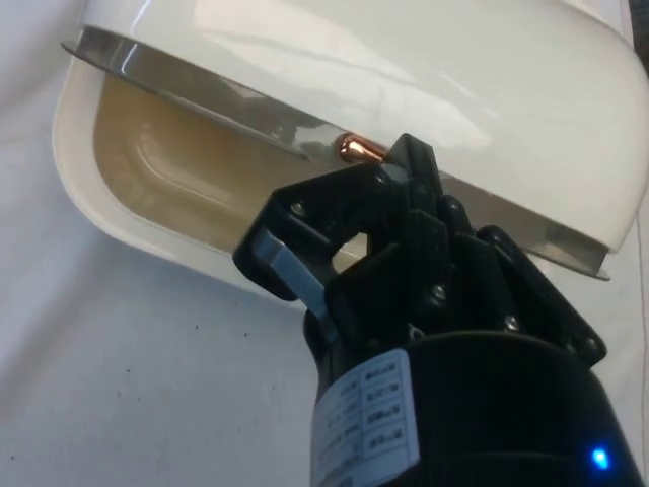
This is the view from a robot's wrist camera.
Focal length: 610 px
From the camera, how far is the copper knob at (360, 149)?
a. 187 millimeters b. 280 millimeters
b
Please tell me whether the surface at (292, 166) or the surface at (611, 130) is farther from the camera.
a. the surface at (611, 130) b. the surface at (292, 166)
b
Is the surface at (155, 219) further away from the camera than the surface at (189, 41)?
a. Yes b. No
a
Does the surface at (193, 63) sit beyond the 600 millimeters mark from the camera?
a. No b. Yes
a
